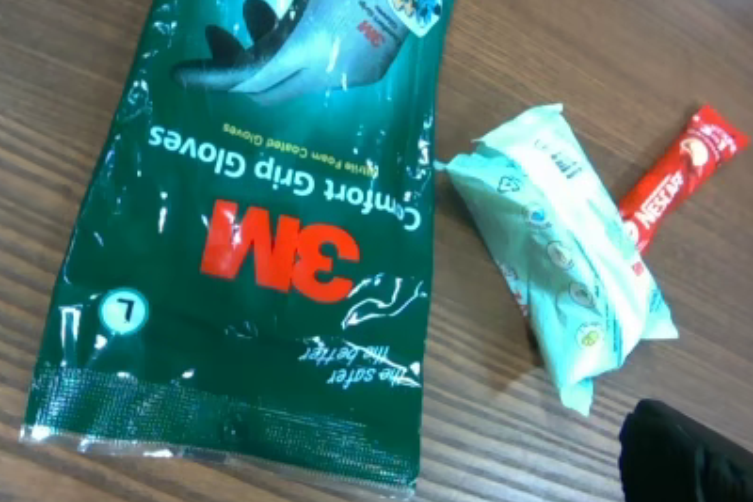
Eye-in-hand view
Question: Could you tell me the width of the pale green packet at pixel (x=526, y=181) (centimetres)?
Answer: Roughly 5 centimetres.

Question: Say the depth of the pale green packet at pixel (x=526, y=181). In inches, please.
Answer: 10 inches or so.

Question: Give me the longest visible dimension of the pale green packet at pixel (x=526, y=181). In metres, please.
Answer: I'd guess 0.11 metres.

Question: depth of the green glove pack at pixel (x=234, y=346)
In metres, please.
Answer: Its depth is about 0.21 metres.

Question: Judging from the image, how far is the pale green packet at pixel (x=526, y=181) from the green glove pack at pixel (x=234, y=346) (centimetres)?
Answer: Estimated: 14 centimetres.

